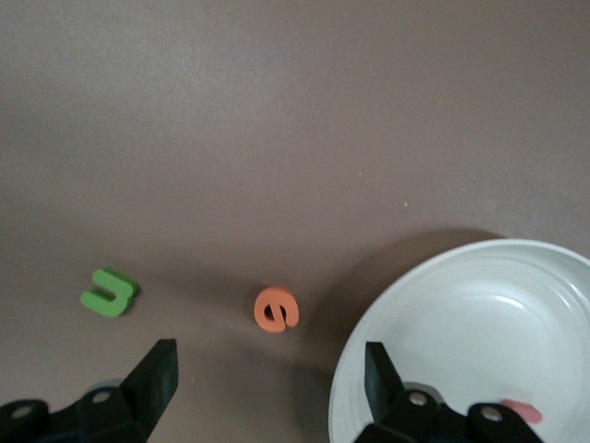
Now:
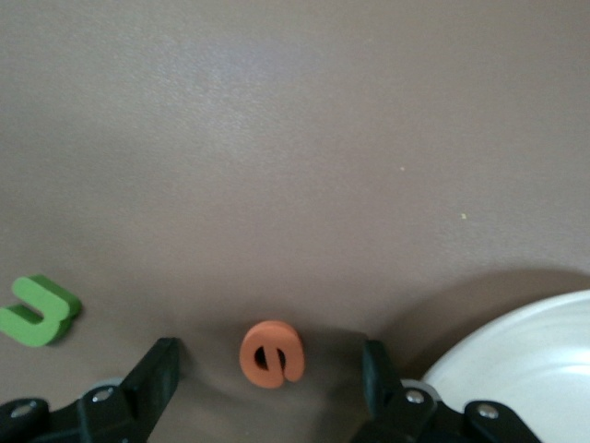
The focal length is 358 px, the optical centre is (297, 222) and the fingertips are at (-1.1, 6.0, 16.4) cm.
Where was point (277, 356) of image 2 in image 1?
[280, 310]
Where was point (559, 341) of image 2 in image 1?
[462, 279]
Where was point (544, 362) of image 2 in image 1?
[452, 293]
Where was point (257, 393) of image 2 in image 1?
[267, 336]
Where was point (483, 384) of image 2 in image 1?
[410, 314]
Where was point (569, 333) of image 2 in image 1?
[468, 273]
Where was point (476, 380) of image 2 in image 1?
[405, 312]
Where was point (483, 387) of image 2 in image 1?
[410, 316]
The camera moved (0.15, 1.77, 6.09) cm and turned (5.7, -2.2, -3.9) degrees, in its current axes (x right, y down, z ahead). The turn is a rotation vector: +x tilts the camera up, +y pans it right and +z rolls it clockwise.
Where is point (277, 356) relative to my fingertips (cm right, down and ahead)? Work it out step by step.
In image 1: (280, 310)
Lens distortion: small
With the camera's turn undone = (280, 310) rotated by (-5.7, 2.2, 3.9) degrees = (286, 348)
Shift in x = 286 - 277 = 9 px, too small to triangulate
Depth: about 14.3 cm
Right of the camera = (x - centre x) * depth / focal length = (277 - 297) * 14.3 / 358 = -0.8 cm
Down from the camera = (y - centre y) * depth / focal length = (356 - 222) * 14.3 / 358 = 5.4 cm
Offset = (right, down, depth) - fingertips = (-0.8, 5.4, 14.3) - (-1.1, 6.0, 16.4) = (0.3, -0.6, -2.1) cm
Between the fingers? yes
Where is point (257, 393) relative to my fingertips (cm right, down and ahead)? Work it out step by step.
In image 1: (267, 336)
Lens distortion: small
With the camera's turn undone = (267, 336) rotated by (-5.7, 2.2, 3.9) degrees = (271, 374)
Shift in y = 374 - 393 = -19 px
Pixels from centre = 374 - 222 = 152 px
Depth = (focal length * move down - pixels from centre * move ahead) / shift = (358 * 1.77 - 152 * 6.09) / (-19) = (633.66 - 925.68) / (-19) = -292.02 / (-19) = 15.4 cm
Right of the camera = (x - centre x) * depth / focal length = (257 - 297) * 15.4 / 358 = -1.7 cm
Down from the camera = (y - centre y) * depth / focal length = (393 - 222) * 15.4 / 358 = 7.4 cm
Offset = (right, down, depth) - fingertips = (-1.7, 7.4, 15.4) - (-1.1, 6.0, 16.4) = (-0.6, 1.4, -1.0) cm
Between the fingers? maybe
